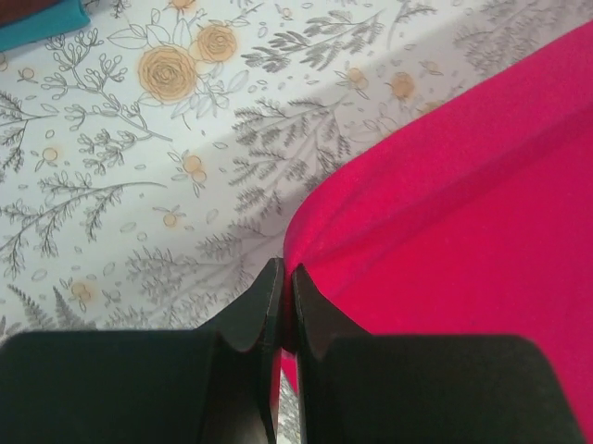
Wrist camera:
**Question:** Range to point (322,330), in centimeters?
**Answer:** 7.8 centimeters

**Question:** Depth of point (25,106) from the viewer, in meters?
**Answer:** 0.239 meters

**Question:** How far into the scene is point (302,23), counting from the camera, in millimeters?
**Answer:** 266 millimeters

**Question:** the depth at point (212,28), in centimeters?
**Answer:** 25.6 centimeters

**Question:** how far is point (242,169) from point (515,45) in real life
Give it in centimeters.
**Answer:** 24.6 centimeters

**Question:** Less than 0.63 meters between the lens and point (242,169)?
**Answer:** yes

